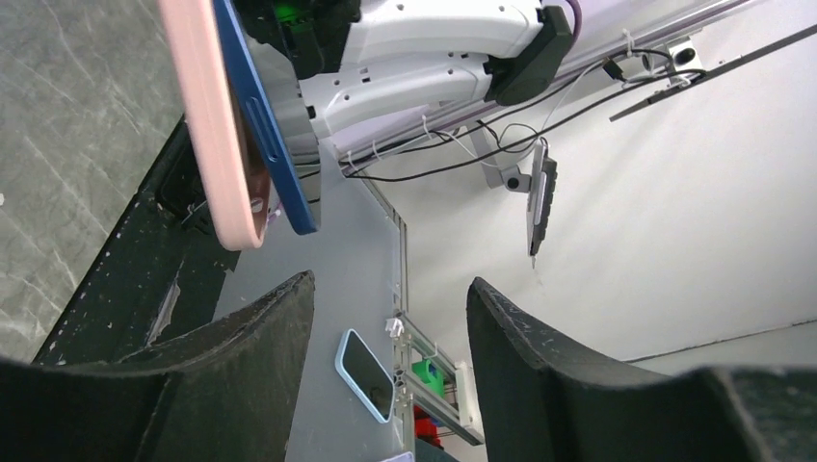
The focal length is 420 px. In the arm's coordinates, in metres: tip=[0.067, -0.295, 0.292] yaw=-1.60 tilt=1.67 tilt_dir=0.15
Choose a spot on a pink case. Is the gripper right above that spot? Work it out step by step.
Pink case: pixel (207, 115)
Where the gripper would land: left of the picture
Error right in the picture: about -0.077 m (as if seen from straight overhead; perspective puts the point's pixel right of the landing spot)
Error up in the picture: about 0.000 m
Picture right, in the arm's axes = (cos(yaw), sin(yaw)) = (cos(-1.60), sin(-1.60)) = (-0.029, -1.000)
Picture up, in the arm's axes = (-sin(yaw), cos(yaw)) = (1.000, -0.029)
Move = error right * picture right + error up * picture up = -0.077 * (-0.029, -1.000) + 0.000 * (1.000, -0.029) = (0.002, 0.077) m
Goal = tip + move = (0.067, -0.295) + (0.002, 0.077) = (0.069, -0.218) m
Length of the move = sqrt(0.002^2 + 0.077^2) = 0.077 m
Lined up (within 0.02 m)? 0.077 >= 0.02, so no
